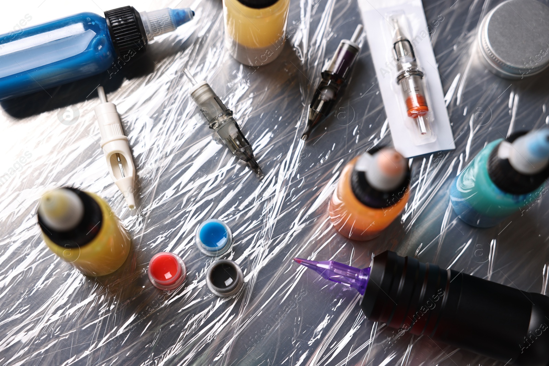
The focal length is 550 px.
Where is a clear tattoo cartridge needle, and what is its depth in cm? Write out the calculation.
Position in the image: (411, 82)
Opposite edges: (395, 17), (425, 141)
Apparent span = √((425 − 395)² + (141 − 17)²) = 128 px
Real span ≈ 5.4 cm
Depth = focal length × real span ÷ apparent span = 550 × 5.4 ÷ 128 = 23.2 cm
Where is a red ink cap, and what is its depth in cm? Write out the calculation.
Position in the image: (167, 271)
Opposite edges: (151, 258), (182, 283)
Apparent span = √((182 − 151)² + (283 − 258)²) = 40 px
Real span ≈ 1.6 cm
Depth = focal length × real span ÷ apparent span = 550 × 1.6 ÷ 40 = 22.0 cm
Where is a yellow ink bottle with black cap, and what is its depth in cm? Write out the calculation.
Position in the image: (83, 230)
Opposite edges: (43, 195), (121, 264)
Apparent span = √((121 − 43)² + (264 − 195)²) = 104 px
Real span ≈ 3.5 cm
Depth = focal length × real span ÷ apparent span = 550 × 3.5 ÷ 104 = 18.5 cm
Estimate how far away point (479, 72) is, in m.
0.246
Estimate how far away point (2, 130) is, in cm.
23.4
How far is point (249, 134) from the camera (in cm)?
23.6
